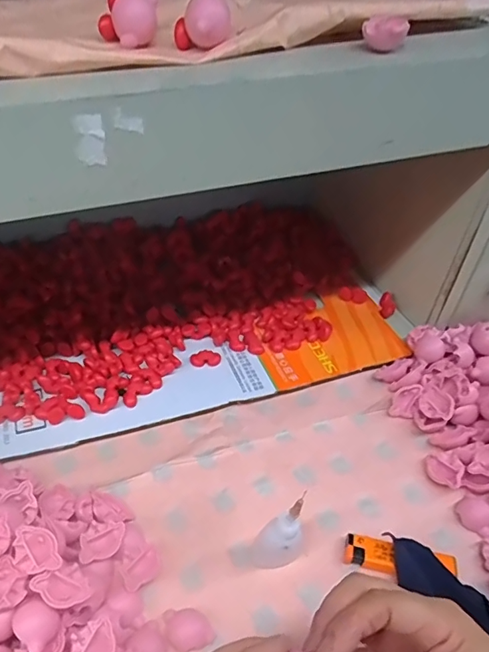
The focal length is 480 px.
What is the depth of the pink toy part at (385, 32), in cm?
30.8
